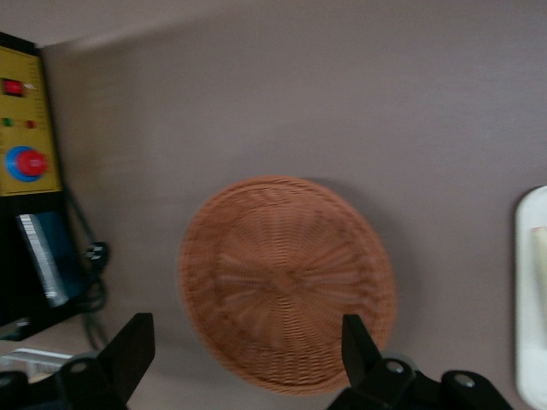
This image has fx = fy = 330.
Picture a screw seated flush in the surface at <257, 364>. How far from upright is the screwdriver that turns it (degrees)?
56 degrees
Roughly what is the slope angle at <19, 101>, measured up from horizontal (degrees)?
84 degrees
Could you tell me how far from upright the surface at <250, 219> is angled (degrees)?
89 degrees
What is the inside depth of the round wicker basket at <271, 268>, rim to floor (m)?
0.042 metres
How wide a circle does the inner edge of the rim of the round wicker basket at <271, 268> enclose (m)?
0.271 metres
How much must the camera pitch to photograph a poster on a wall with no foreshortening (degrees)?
68 degrees
